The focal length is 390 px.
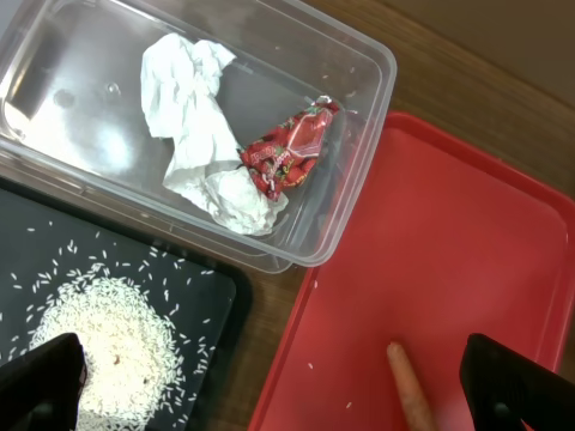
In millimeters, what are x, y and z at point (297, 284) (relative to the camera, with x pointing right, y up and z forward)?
(10, -67, 379)

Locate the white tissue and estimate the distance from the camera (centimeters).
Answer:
(197, 132), 32.5 centimeters

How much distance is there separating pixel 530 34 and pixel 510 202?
178 millimetres

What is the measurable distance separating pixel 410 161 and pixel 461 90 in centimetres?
11.2

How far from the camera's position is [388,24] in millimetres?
433

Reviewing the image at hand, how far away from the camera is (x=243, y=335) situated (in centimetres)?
36.2

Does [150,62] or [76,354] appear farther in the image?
[150,62]

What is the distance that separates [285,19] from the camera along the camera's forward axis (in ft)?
1.022

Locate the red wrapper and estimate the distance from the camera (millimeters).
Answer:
(288, 156), 357 millimeters

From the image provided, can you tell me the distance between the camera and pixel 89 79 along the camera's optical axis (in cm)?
34.8

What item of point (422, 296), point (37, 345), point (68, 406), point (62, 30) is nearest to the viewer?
point (68, 406)

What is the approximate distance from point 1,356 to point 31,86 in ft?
0.762

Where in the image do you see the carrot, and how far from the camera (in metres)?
(409, 389), 0.369 metres

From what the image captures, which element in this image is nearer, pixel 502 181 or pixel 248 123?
pixel 248 123

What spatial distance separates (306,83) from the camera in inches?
15.37

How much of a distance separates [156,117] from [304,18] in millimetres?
145

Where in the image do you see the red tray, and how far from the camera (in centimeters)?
(467, 240), 42.7 centimeters

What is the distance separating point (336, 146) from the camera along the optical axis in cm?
38.6

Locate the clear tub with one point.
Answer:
(358,72)

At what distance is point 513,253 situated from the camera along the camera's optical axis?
44.0cm

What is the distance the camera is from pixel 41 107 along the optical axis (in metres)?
0.337

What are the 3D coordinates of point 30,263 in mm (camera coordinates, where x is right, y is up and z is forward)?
(-219, -41, 322)
